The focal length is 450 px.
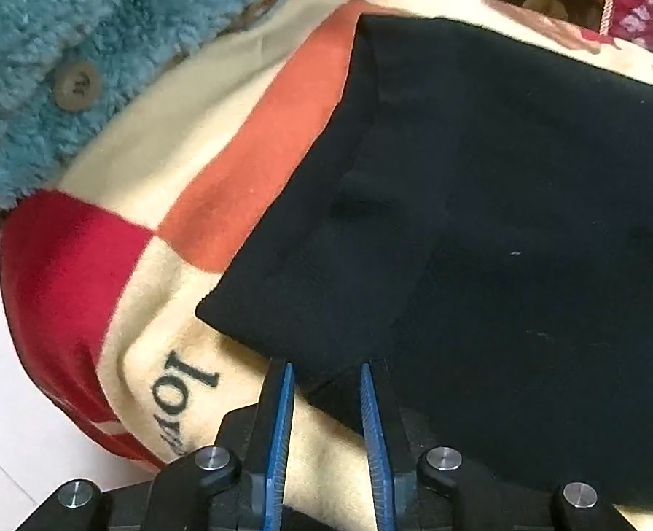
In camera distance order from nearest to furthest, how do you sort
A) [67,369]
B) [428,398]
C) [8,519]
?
[428,398] → [67,369] → [8,519]

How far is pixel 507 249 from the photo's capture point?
0.599 feet

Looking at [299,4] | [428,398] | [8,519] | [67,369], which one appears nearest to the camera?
[428,398]

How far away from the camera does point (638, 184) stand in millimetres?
201

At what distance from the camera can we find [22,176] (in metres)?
0.185

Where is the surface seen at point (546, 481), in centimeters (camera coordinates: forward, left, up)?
(13.8, -8.1, -7.9)

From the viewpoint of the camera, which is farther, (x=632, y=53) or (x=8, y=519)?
(x=8, y=519)

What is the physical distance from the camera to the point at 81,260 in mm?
173

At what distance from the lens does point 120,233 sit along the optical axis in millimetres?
179

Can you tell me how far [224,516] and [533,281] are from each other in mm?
156

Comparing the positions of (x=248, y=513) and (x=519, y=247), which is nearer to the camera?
(x=248, y=513)

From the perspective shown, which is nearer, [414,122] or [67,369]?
[67,369]

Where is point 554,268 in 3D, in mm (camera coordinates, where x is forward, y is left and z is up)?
(179, -100, -1)

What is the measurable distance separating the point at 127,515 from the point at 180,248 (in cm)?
13.5

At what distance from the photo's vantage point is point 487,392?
155 millimetres

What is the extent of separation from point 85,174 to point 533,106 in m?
0.246

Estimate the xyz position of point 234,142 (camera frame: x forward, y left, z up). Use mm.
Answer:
(222, 47, 63)

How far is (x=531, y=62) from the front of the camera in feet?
0.784

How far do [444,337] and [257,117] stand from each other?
0.497 ft

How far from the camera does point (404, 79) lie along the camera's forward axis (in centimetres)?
24.2

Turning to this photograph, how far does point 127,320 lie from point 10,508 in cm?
58.3

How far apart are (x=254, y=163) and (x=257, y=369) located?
103 mm

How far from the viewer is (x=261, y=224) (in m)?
0.195
